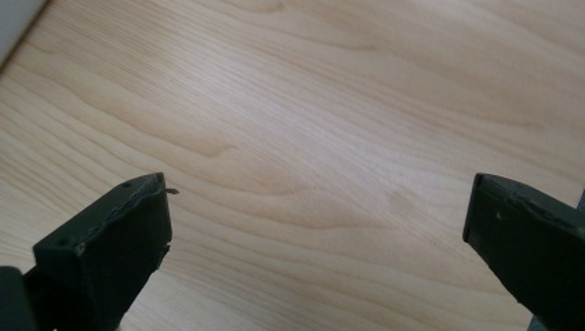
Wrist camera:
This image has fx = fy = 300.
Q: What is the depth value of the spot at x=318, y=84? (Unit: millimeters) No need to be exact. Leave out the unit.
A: 187
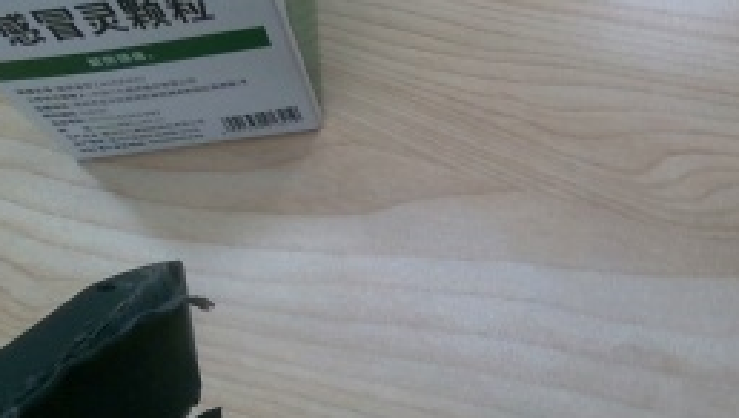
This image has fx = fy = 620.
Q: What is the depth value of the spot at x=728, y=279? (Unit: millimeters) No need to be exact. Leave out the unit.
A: 157
